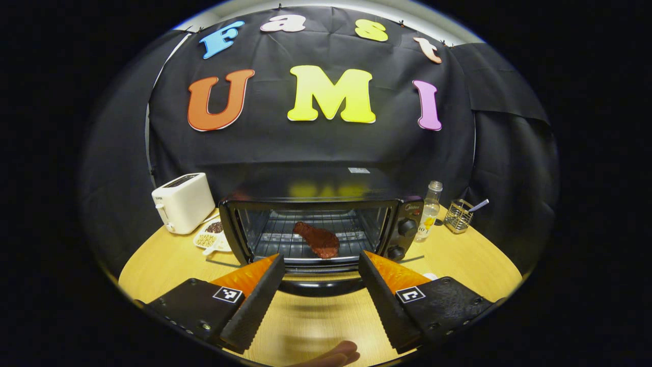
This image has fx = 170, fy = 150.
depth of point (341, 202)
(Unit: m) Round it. Somewhere near 0.21 m.
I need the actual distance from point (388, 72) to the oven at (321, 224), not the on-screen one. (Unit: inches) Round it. 29 in
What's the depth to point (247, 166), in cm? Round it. 53 cm or so.
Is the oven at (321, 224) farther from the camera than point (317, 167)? no
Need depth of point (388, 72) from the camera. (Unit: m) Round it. About 0.50 m.
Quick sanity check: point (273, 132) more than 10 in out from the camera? yes
